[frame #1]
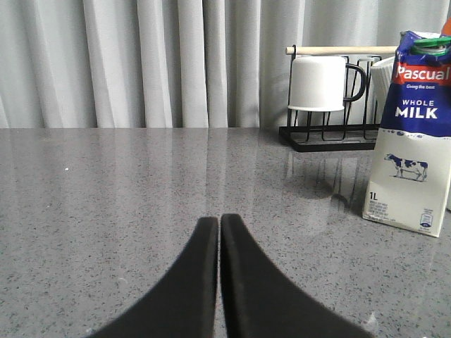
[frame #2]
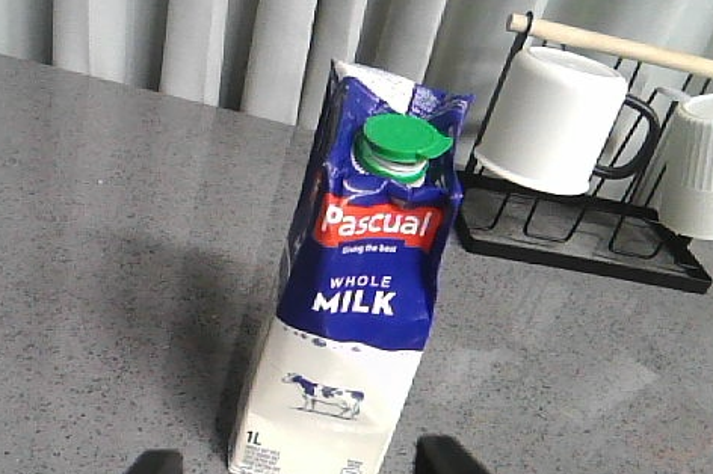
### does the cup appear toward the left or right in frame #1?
Right.

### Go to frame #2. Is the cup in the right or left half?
Right.

